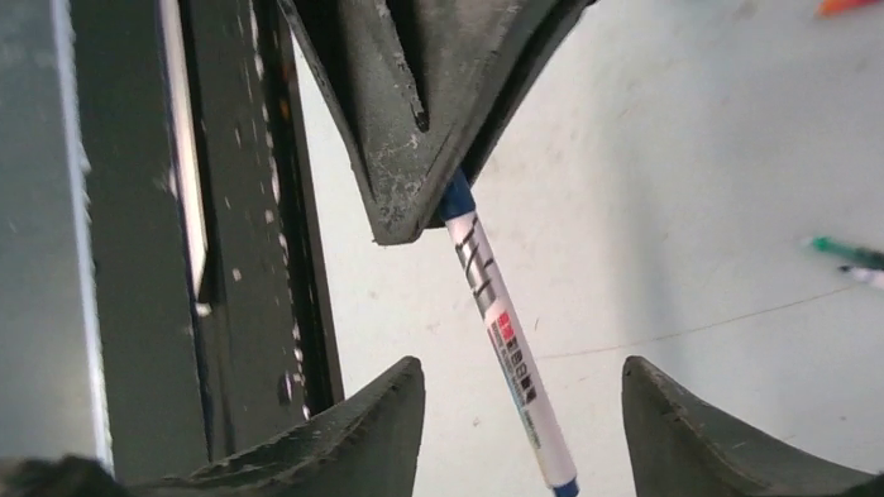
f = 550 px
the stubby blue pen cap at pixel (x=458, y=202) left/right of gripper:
Left
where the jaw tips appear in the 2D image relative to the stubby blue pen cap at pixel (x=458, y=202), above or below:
Below
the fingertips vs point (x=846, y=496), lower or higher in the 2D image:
Higher
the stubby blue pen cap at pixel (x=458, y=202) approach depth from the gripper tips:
40 millimeters
